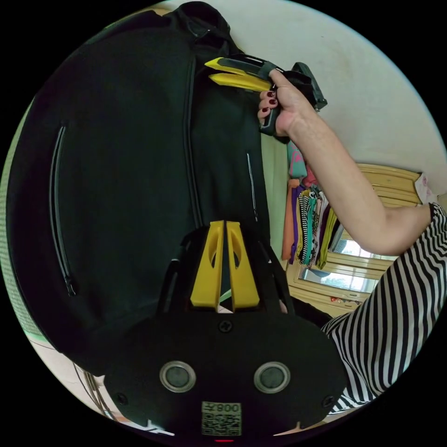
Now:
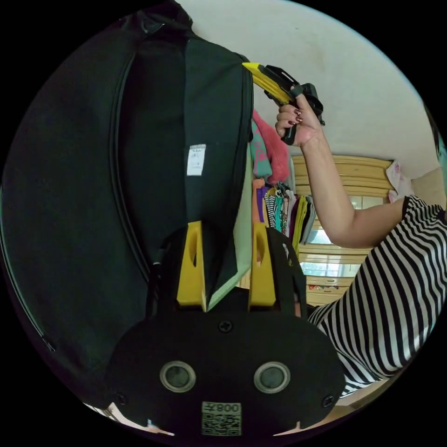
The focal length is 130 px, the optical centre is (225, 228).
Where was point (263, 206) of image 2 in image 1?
[297, 205]
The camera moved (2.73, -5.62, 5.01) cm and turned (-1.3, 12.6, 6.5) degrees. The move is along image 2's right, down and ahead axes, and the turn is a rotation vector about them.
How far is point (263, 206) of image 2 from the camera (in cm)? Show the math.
In image 1: (297, 205)
Lens distortion: too large to triangulate
Depth by eye ≈ 56.9 cm
